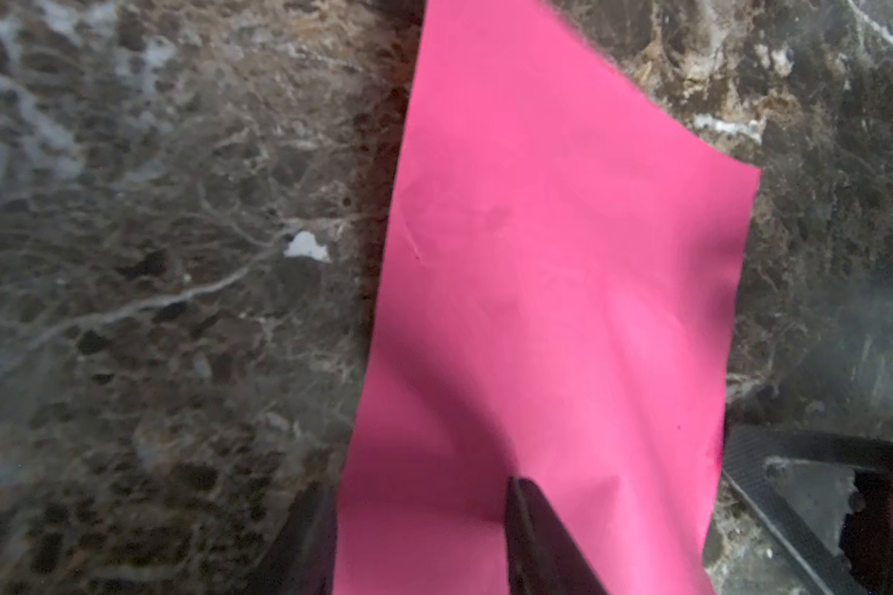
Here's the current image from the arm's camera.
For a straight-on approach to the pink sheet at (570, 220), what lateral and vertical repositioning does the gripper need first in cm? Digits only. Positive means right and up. [4.3, 3.2]
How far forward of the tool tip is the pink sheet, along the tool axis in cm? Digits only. 5.5
